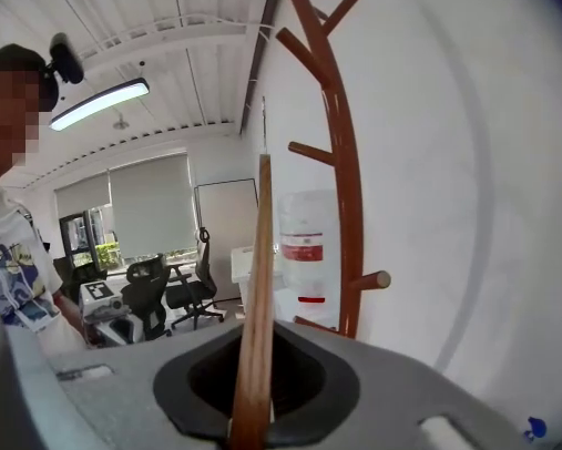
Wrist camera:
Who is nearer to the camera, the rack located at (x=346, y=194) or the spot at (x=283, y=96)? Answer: The rack located at (x=346, y=194).
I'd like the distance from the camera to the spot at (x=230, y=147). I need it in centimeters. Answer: Depth: 286.6 centimeters.
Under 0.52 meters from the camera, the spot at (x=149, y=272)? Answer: no
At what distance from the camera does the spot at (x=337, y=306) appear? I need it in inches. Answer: The spot at (x=337, y=306) sits about 24.4 inches away.
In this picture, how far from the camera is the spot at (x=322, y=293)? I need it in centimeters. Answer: It's about 62.8 centimeters away.
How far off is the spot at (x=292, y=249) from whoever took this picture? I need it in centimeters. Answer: Maybe 62.0 centimeters.
